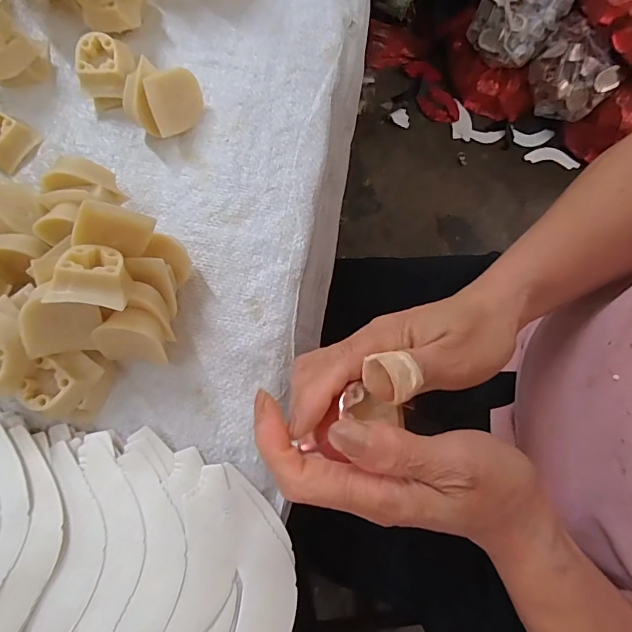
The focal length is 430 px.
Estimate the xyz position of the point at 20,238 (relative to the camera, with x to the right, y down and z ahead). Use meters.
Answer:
(-0.190, -0.050, 0.275)

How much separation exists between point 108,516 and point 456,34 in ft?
4.30

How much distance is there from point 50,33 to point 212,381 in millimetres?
319

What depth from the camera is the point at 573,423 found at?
9.97 inches

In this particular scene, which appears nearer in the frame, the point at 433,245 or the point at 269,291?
the point at 269,291

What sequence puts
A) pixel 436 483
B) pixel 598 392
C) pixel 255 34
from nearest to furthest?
pixel 436 483 < pixel 598 392 < pixel 255 34

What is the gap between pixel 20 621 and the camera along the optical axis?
23.8cm

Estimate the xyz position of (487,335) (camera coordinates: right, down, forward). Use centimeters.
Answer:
(8.1, 0.9, 20.4)

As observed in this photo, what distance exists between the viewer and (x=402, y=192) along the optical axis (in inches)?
43.63

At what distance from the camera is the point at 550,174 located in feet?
3.65

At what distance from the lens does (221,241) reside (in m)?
0.31

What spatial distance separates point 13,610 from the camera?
0.779 ft

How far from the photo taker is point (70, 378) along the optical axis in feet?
0.84

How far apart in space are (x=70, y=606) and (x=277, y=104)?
35.6 centimetres

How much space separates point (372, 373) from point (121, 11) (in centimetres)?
33.9

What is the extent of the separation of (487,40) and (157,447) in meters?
1.14

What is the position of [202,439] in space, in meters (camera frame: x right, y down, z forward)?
(-0.073, 0.079, 0.275)

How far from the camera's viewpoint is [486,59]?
3.412 feet

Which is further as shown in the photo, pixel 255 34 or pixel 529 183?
pixel 529 183

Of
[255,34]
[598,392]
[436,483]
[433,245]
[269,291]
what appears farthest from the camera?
[433,245]

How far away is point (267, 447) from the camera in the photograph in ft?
0.56

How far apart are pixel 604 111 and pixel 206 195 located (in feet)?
3.59

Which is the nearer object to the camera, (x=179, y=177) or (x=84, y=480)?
(x=84, y=480)
